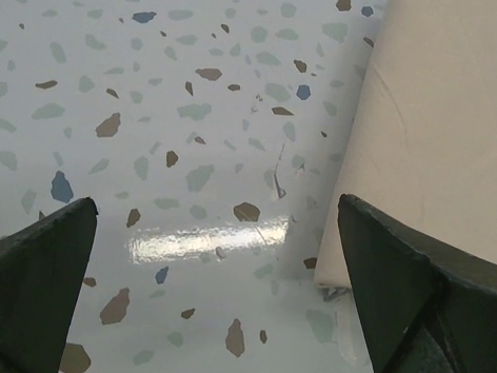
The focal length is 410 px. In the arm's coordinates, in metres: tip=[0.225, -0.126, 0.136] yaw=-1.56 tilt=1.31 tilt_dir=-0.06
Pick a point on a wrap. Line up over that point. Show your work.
Wrap: pixel (465, 114)
Spot straight below the gripper: (176, 264)
Offset right in the image: about 0.191 m
Offset up in the image: about 0.099 m
Image right, in the arm's axes = (cos(yaw), sin(yaw)) = (cos(-1.56), sin(-1.56)) = (0.011, -1.000)
Image up, in the arm's axes = (-sin(yaw), cos(yaw)) = (1.000, 0.011)
Move = offset right * image right + offset up * image up = 0.191 * (0.011, -1.000) + 0.099 * (1.000, 0.011) = (0.101, -0.190) m
Goal = tip + move = (0.225, -0.126) + (0.101, -0.190) = (0.326, -0.316) m
Distance to move = sqrt(0.101^2 + (-0.190)^2) = 0.215 m
Lined up already (within 0.02 m)? 0.215 >= 0.02, so no
